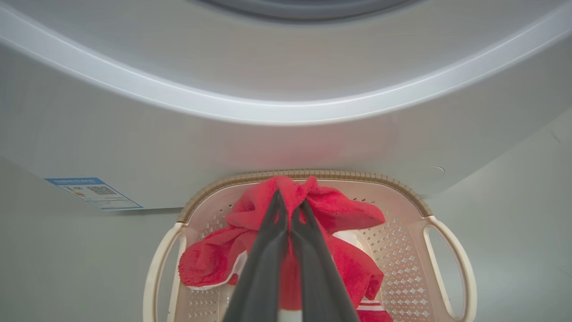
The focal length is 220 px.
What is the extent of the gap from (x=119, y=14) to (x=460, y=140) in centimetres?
32.1

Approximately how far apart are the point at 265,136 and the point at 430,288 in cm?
22.1

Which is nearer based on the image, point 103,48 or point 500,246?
point 103,48

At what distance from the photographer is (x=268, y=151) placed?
0.723 ft

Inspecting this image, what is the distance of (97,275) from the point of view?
28.9 cm

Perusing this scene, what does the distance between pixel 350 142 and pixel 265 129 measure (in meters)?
0.088

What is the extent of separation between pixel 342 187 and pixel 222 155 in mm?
138

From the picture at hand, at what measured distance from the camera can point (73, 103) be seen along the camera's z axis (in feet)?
0.479

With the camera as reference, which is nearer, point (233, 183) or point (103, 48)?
point (103, 48)

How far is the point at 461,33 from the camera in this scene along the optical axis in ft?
0.470

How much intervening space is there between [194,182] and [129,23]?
0.181 m

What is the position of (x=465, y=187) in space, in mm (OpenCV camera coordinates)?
(337, 55, 400)

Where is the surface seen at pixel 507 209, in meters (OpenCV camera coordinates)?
(0.405, 0.094, 0.382)

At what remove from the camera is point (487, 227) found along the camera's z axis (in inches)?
14.13

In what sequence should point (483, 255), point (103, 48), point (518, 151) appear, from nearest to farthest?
point (103, 48)
point (483, 255)
point (518, 151)

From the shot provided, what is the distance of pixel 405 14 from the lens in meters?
0.134

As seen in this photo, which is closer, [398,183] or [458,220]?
[398,183]

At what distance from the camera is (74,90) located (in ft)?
0.449

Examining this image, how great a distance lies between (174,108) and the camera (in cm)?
16.0

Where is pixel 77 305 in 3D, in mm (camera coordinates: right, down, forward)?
(-277, 195, 268)

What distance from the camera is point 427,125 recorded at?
0.207 metres

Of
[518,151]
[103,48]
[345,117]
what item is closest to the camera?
[103,48]

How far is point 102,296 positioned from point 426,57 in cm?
45.1
